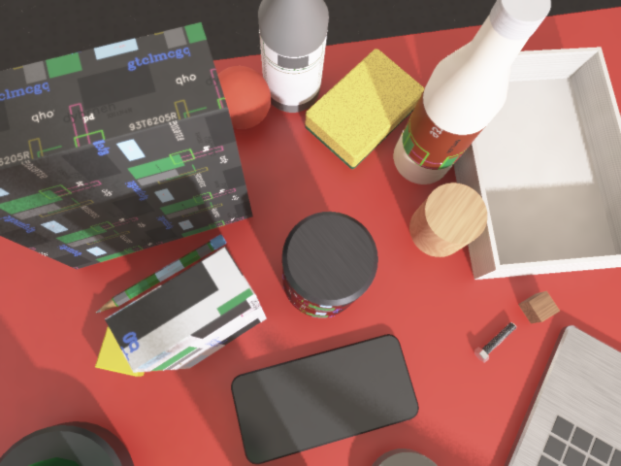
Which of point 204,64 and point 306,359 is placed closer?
point 204,64

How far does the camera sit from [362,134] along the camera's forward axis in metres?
0.48

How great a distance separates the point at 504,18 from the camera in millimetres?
292

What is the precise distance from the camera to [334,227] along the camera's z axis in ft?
1.23

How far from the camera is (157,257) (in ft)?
1.55

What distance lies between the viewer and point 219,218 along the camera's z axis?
45.9cm

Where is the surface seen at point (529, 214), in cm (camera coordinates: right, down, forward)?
(22.4, -1.9, 49.9)

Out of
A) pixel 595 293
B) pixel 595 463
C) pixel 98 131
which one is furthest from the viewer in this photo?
pixel 595 293

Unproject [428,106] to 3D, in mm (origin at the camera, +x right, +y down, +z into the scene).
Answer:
(95, -102, 391)

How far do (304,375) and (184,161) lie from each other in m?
0.23

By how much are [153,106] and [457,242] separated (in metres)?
0.28

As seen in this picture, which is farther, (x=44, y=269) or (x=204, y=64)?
(x=44, y=269)

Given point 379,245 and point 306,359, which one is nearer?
point 306,359

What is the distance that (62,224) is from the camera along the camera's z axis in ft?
1.17

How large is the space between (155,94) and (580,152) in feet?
1.47

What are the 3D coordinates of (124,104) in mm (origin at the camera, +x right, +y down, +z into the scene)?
(-105, -73, 275)

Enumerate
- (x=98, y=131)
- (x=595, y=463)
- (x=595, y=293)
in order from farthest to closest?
(x=595, y=293)
(x=595, y=463)
(x=98, y=131)

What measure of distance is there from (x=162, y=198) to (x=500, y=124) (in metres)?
0.36

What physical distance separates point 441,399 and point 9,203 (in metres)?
0.38

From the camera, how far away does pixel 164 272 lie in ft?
1.51

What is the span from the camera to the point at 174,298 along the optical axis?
0.965 ft

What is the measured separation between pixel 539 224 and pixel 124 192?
396mm

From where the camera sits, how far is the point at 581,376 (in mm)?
451
